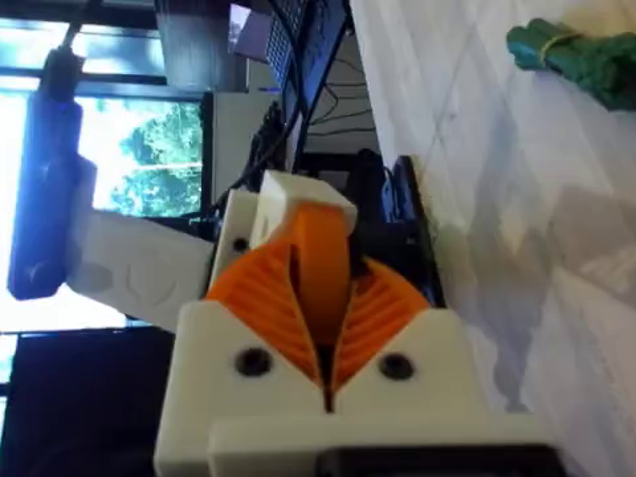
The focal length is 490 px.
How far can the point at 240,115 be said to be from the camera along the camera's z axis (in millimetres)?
2763

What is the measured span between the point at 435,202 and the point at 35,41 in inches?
144.83

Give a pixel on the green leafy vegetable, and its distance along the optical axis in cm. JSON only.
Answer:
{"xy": [599, 60], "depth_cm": 20.6}

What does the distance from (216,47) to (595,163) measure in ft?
6.444

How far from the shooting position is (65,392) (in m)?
1.493

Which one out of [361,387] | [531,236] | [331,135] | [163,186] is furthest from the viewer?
[163,186]

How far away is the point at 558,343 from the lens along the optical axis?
0.898 feet

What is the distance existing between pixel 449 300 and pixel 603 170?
189mm

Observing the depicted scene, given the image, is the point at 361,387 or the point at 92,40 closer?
the point at 361,387

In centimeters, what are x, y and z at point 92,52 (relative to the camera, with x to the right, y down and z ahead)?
(-150.4, -124.2, 320.6)

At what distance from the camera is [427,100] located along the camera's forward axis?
0.448 m

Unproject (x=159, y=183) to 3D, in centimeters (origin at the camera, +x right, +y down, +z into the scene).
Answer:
(-95.5, -33.3, 292.1)

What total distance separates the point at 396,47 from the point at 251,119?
91.96 inches

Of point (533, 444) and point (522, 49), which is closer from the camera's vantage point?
point (533, 444)

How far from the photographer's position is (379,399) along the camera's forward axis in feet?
0.418

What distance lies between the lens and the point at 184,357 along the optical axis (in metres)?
0.137

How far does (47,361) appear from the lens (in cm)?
155.2

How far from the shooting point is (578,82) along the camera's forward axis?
0.219 metres
